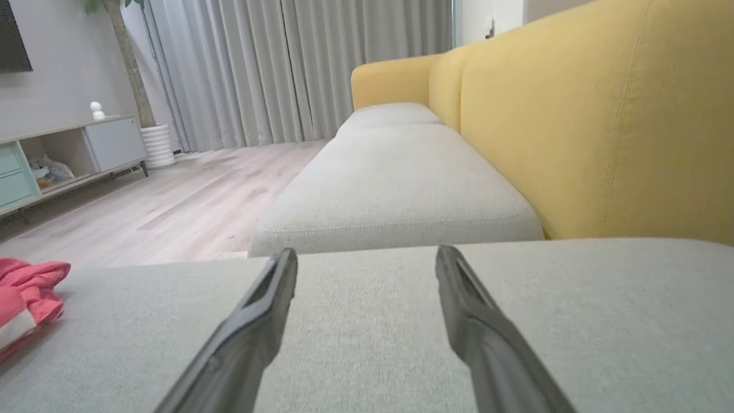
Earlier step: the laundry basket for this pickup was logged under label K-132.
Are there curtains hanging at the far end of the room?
Yes, there are.
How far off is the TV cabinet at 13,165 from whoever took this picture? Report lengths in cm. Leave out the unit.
182
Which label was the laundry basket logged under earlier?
The laundry basket was logged under label K-132.
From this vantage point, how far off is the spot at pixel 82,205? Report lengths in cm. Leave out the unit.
223
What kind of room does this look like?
A living room
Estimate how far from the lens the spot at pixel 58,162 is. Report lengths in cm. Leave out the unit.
228
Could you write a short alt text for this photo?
A gripper reaches over a grey and yellow sofa with a crumpled pink cloth at the left edge.
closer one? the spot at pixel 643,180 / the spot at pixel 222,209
spot at pixel 643,180
